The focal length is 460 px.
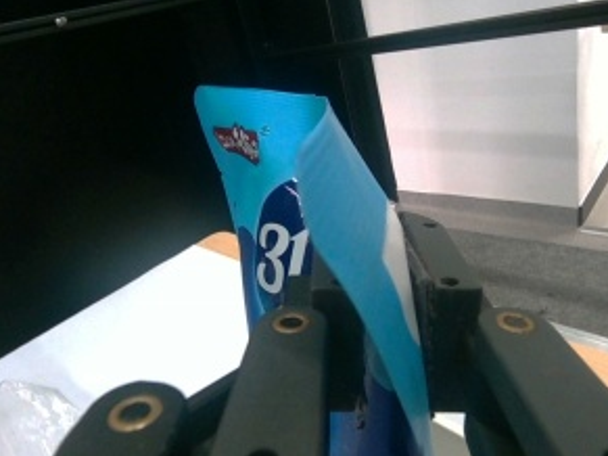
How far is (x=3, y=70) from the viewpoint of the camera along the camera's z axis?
113.0 cm

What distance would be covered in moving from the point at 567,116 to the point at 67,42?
147.0 cm

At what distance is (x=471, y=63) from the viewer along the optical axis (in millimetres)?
1528

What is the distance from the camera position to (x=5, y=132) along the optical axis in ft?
3.810

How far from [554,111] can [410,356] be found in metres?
1.613

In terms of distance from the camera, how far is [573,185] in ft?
4.922

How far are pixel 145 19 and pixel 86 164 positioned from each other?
1.444 ft

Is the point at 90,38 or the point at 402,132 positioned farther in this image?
the point at 402,132

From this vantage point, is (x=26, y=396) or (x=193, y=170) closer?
(x=26, y=396)

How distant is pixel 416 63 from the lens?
1.675 metres

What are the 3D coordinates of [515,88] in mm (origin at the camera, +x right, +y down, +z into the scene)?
(709, -467, 1468)

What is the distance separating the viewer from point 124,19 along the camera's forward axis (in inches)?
50.03

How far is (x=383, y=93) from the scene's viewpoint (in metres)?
1.844

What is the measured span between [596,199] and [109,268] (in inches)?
67.92

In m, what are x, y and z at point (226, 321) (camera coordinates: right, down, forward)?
(-0.082, 0.100, 0.498)

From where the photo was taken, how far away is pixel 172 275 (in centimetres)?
62.4

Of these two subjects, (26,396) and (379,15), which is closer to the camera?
(26,396)
